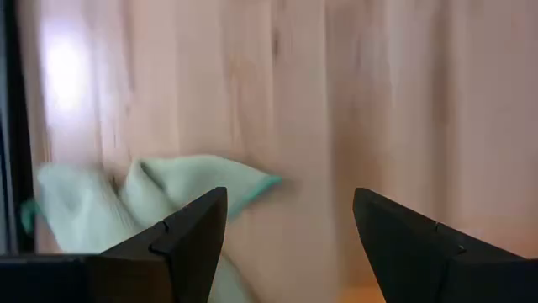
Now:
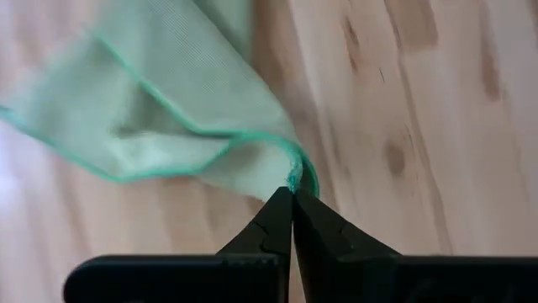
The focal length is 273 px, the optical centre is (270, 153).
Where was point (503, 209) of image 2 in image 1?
out of view
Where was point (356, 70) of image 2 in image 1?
out of view
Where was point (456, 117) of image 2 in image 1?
out of view
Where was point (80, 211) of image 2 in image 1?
[126, 22]
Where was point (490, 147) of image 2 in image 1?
out of view
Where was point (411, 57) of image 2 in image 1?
out of view
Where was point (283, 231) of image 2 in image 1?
on the gripper
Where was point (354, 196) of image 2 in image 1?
[464, 33]
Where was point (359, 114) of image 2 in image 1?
out of view
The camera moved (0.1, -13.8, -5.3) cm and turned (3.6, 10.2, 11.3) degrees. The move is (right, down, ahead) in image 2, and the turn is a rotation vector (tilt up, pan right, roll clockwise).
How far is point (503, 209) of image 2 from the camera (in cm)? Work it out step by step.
Match in image 1: out of view, so can't triangulate
Depth ~ 26.3 cm
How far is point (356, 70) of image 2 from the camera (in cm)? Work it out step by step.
Match in image 1: out of view, so can't triangulate
Depth ~ 27.0 cm
